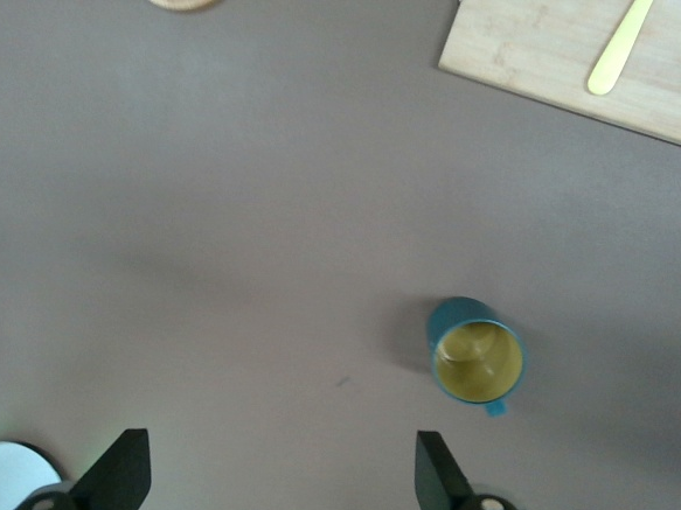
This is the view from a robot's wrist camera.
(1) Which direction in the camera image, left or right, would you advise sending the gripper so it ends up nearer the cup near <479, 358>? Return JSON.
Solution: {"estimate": "right"}
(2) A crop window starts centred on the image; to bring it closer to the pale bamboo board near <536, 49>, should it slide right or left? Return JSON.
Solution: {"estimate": "right"}
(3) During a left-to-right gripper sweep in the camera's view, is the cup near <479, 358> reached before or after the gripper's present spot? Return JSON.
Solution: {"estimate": "after"}
